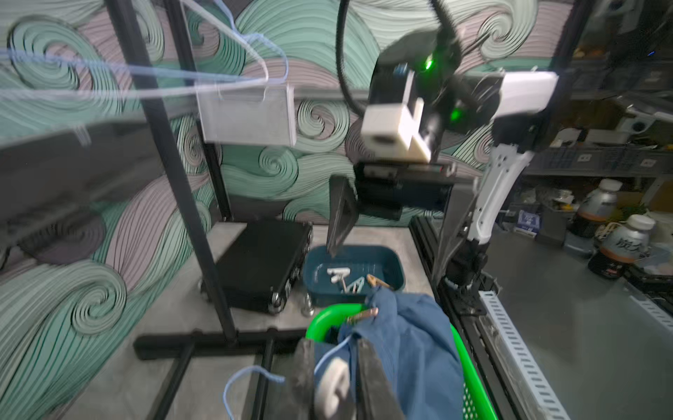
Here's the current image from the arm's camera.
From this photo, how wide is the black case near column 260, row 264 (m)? 0.217 m
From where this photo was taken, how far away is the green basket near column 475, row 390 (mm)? 345 mm
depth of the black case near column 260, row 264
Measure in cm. 60.5 cm
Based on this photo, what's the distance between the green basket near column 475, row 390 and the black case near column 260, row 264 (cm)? 48.7 cm
